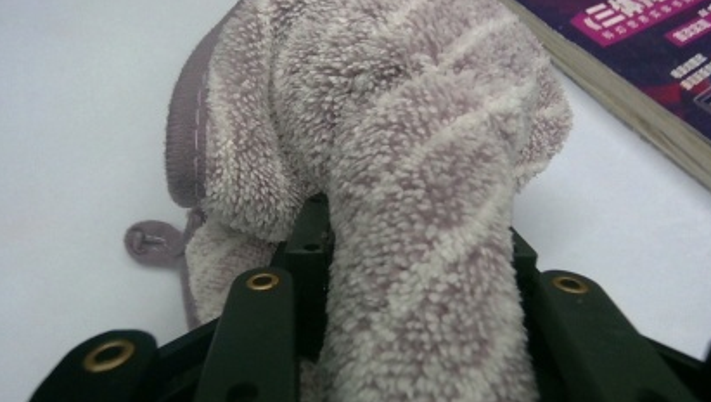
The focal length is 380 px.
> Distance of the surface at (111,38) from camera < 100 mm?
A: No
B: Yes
A: No
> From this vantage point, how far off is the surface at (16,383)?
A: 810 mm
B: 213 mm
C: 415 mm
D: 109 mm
D: 109 mm
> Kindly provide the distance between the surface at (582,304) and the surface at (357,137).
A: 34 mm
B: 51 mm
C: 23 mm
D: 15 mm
B: 51 mm
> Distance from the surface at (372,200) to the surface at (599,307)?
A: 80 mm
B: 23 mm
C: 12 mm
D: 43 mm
D: 43 mm
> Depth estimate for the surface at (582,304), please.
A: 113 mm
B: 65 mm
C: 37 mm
B: 65 mm
